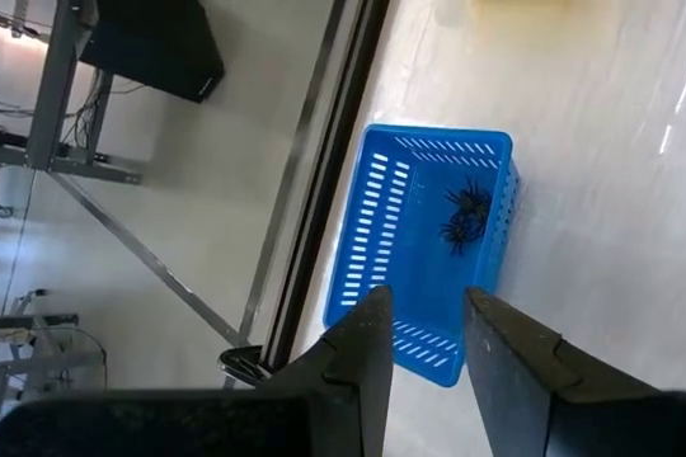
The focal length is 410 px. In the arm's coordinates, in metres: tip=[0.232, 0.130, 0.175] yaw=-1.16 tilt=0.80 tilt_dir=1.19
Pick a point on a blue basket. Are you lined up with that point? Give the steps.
Blue basket: at (418, 248)
Going straight down, the gripper lands at: (581, 307)
Offset right in the image ≈ -0.115 m
Offset up in the image ≈ 0.047 m
Image right, in the arm's axes = (cos(yaw), sin(yaw)) = (cos(-1.16), sin(-1.16)) = (0.399, -0.917)
Image up, in the arm's axes = (-sin(yaw), cos(yaw)) = (0.917, 0.399)
Move = offset right · image right + offset up · image up = -0.115 · (0.399, -0.917) + 0.047 · (0.917, 0.399) = (-0.003, 0.124) m
New position = tip + move = (0.232, 0.130) + (-0.003, 0.124) = (0.229, 0.254) m
Distance to move = √((-0.003)² + 0.124²) = 0.124 m
Lined up (within 0.02 m)? 0.124 ≥ 0.02, so no
